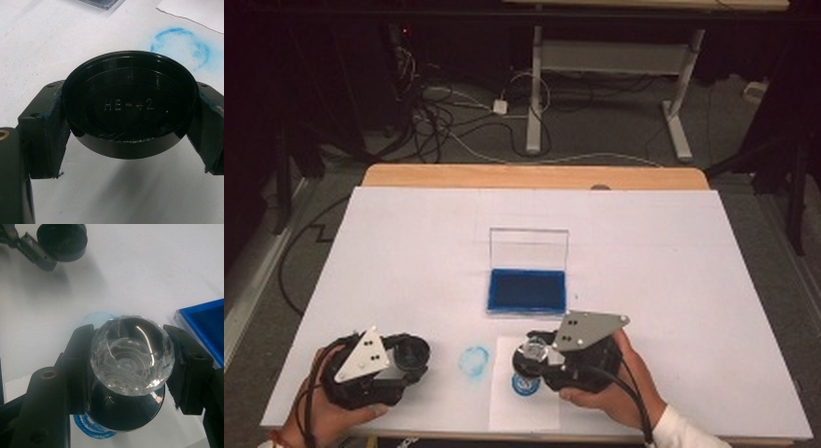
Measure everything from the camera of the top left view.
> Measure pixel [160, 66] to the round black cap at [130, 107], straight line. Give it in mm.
roughly 22 mm
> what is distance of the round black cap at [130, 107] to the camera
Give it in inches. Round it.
4 in or so.
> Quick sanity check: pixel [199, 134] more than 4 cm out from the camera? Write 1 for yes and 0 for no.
1
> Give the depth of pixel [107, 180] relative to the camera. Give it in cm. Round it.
Somewhere near 13 cm.
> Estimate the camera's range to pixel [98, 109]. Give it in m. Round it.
0.09 m or so.
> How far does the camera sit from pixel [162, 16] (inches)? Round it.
Approximately 7 in.
